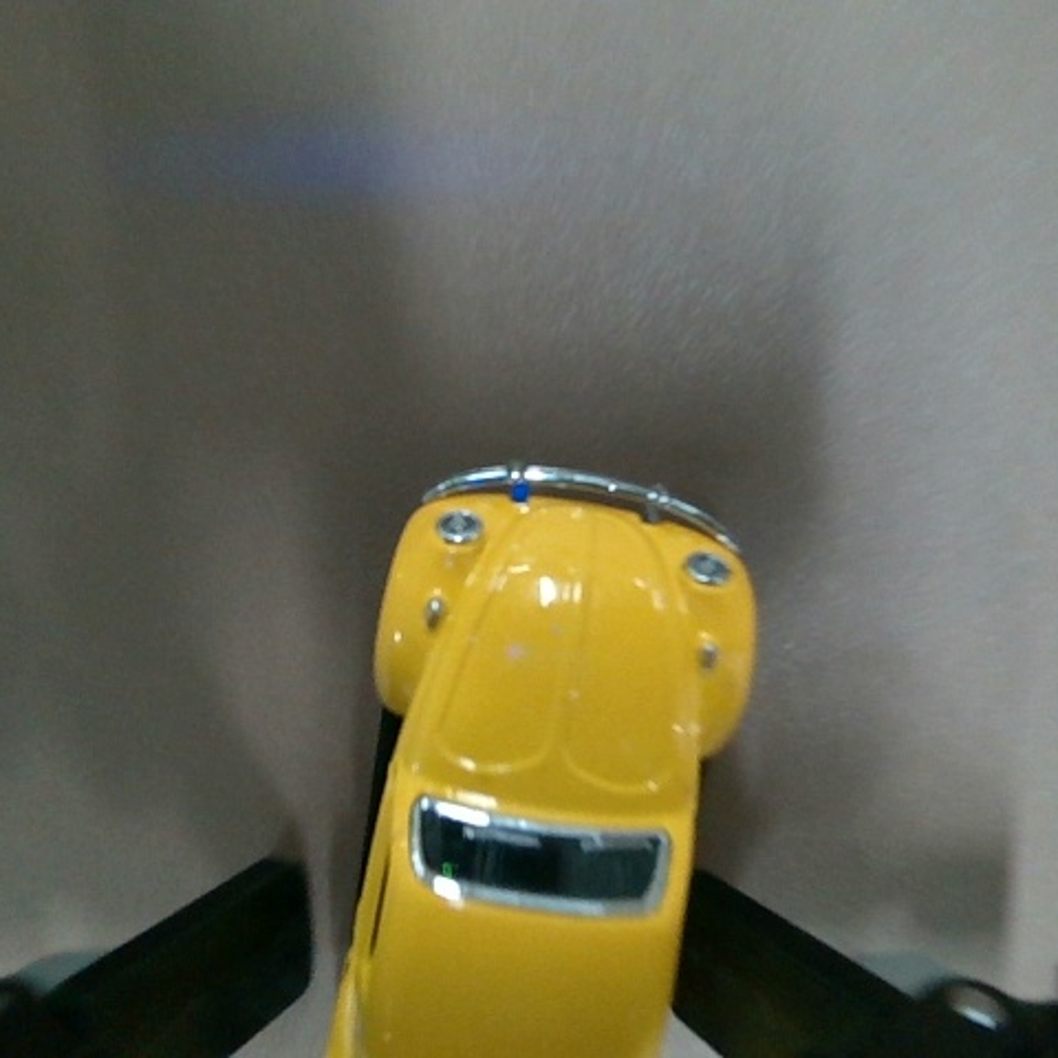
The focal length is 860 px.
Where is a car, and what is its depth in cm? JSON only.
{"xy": [556, 684], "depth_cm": 10.3}
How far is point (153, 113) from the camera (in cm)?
11.7
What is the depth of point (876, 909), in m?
0.131
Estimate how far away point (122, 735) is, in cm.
13.1
